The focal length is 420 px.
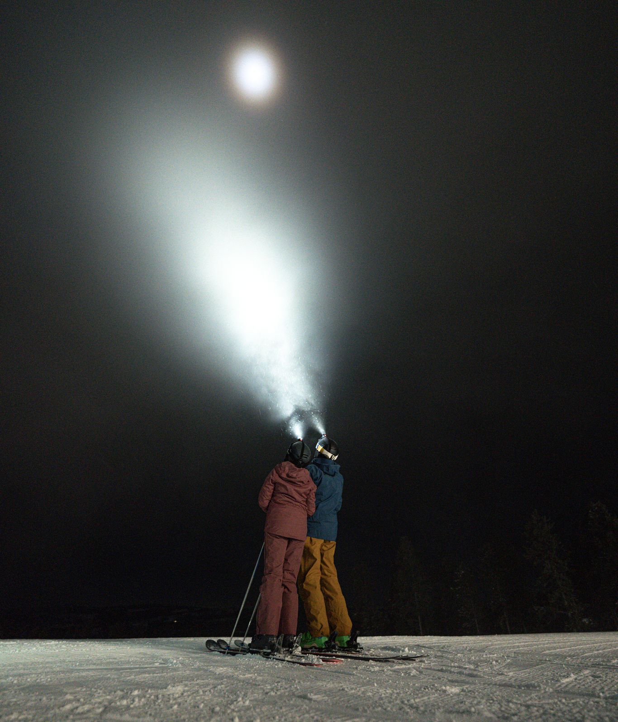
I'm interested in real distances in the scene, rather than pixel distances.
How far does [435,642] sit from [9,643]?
587 centimetres

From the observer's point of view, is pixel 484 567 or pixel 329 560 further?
pixel 484 567

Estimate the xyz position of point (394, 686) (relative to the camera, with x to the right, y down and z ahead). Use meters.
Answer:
(0.46, 1.77, 2.27)

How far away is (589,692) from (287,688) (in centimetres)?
150

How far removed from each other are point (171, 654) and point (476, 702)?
3395 millimetres

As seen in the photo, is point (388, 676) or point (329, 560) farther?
point (329, 560)

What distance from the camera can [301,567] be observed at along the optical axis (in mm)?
5219

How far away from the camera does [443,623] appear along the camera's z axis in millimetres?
44031

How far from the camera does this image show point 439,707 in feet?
5.83

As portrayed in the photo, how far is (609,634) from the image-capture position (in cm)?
737

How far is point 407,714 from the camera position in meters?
1.67

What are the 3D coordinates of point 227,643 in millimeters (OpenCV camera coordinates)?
(-1000, 3454, 5129)

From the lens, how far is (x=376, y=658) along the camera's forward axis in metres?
3.66

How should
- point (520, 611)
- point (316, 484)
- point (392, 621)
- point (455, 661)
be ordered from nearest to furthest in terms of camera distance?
point (455, 661), point (316, 484), point (520, 611), point (392, 621)

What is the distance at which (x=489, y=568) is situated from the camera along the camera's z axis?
36.1 m

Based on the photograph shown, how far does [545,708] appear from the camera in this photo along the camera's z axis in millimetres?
1742

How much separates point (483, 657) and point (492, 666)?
0.84 metres

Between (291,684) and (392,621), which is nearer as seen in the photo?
(291,684)

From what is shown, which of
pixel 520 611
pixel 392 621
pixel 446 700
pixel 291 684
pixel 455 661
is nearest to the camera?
pixel 446 700

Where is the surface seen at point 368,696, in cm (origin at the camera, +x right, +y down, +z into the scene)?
(29, 161, 201)

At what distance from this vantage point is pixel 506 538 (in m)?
37.6

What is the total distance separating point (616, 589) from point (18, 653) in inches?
1350

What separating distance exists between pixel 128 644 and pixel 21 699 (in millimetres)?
4866
